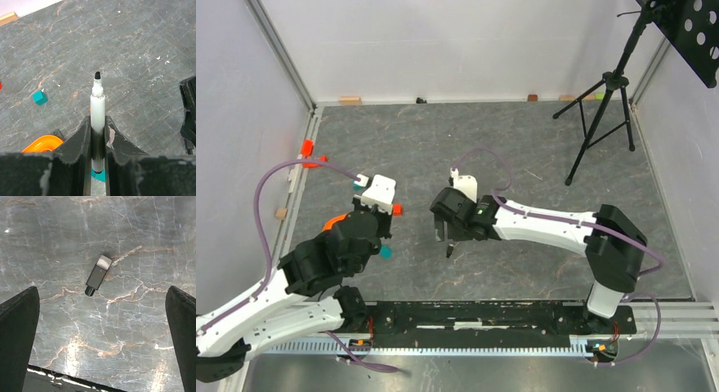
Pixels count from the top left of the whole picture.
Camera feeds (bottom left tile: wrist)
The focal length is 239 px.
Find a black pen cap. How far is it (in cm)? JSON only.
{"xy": [98, 274], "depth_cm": 21.6}
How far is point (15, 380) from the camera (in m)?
0.109
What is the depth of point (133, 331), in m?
0.242
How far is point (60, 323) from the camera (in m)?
0.257
